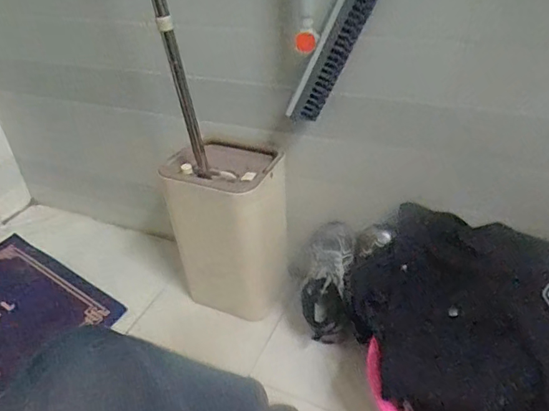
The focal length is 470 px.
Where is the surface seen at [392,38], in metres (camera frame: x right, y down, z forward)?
(0.188, -0.266, 0.755)

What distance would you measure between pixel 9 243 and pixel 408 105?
105.1 centimetres

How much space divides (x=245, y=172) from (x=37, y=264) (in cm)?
66.2

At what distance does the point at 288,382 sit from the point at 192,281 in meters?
0.315

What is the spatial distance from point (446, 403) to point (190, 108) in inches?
28.58

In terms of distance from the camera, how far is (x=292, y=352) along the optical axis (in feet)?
3.202

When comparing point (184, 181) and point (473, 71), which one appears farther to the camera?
point (184, 181)

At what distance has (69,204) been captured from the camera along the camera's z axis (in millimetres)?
1369

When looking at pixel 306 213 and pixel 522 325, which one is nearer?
pixel 522 325

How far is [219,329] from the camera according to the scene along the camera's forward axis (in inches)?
42.31

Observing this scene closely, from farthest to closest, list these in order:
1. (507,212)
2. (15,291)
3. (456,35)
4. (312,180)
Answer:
(15,291), (312,180), (507,212), (456,35)

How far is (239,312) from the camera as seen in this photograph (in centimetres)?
107.1

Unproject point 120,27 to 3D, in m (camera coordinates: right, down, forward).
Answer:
(-0.304, -0.350, 0.931)

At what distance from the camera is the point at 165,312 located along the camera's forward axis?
114.3 centimetres

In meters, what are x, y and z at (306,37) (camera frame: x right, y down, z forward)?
(0.051, -0.271, 0.764)

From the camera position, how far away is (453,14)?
723 millimetres

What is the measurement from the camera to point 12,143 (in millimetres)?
1303

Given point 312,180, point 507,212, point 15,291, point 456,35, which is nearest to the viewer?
point 456,35

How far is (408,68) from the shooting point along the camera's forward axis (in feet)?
2.567

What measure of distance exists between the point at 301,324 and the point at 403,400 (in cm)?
28.0

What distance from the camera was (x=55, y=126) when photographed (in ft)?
4.028

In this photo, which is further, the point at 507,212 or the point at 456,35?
the point at 507,212

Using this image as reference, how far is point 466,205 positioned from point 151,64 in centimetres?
67.5
